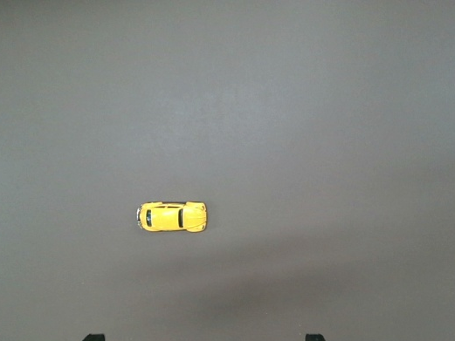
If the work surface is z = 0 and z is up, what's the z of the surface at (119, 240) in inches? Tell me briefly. The surface at (119, 240) is 0.0 inches above the work surface.
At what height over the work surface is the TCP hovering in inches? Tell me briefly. The fingertips are 15.4 inches off the work surface.
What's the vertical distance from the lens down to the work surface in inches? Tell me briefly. The lens's height over the work surface is 21.5 inches.
